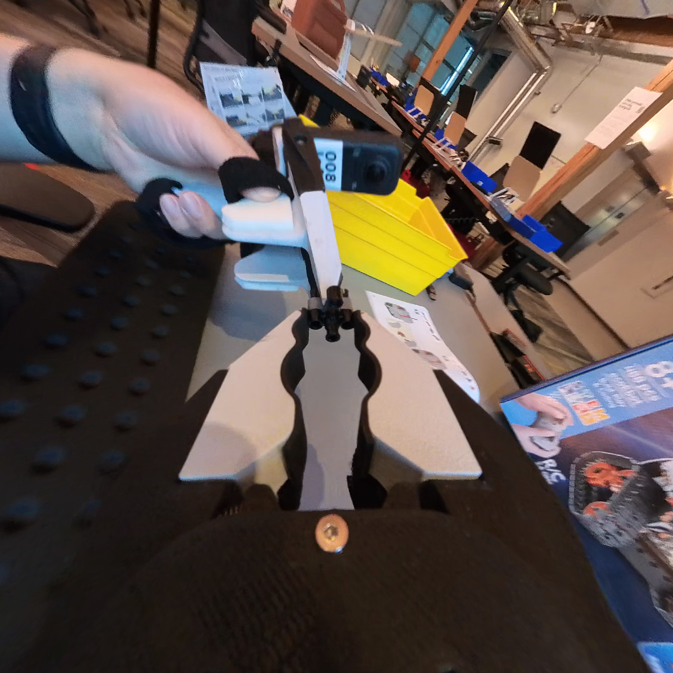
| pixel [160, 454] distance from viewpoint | 68 millimetres |
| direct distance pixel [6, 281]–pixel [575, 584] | 458 millimetres |
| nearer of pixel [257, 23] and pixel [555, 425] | pixel [555, 425] |
